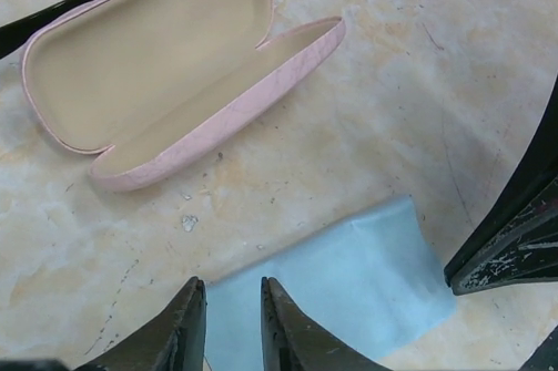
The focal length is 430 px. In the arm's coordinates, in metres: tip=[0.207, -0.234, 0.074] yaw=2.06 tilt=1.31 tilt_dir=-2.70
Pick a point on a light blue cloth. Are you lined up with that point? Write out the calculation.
Light blue cloth: at (364, 277)
Spot straight below the gripper: (210, 327)
Error right in the picture ≈ 0.081 m
Error up in the picture ≈ 0.029 m
Picture right, in the arm's axes = (cos(yaw), sin(yaw)) = (cos(2.06), sin(2.06)) = (-0.470, 0.883)
Picture up, in the arm's axes = (-sin(yaw), cos(yaw)) = (-0.883, -0.470)
Move = error right × picture right + error up × picture up = 0.081 × (-0.470, 0.883) + 0.029 × (-0.883, -0.470) = (-0.064, 0.058) m
New position = tip + move = (0.207, -0.234) + (-0.064, 0.058) = (0.143, -0.176) m
Length of the move = √((-0.064)² + 0.058²) = 0.086 m
Lined up (within 0.02 m)? 0.086 ≥ 0.02, so no
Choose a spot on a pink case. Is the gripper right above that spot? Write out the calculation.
Pink case: at (150, 74)
Spot straight below the gripper: (210, 327)
Error right in the picture ≈ -0.039 m
Error up in the picture ≈ 0.133 m
Picture right, in the arm's axes = (cos(yaw), sin(yaw)) = (cos(2.06), sin(2.06)) = (-0.470, 0.883)
Picture up, in the arm's axes = (-sin(yaw), cos(yaw)) = (-0.883, -0.470)
Move = error right × picture right + error up × picture up = -0.039 × (-0.470, 0.883) + 0.133 × (-0.883, -0.470) = (-0.099, -0.097) m
New position = tip + move = (0.207, -0.234) + (-0.099, -0.097) = (0.108, -0.331) m
Length of the move = √((-0.099)² + (-0.097)²) = 0.139 m
Lined up (within 0.02 m)? 0.139 ≥ 0.02, so no
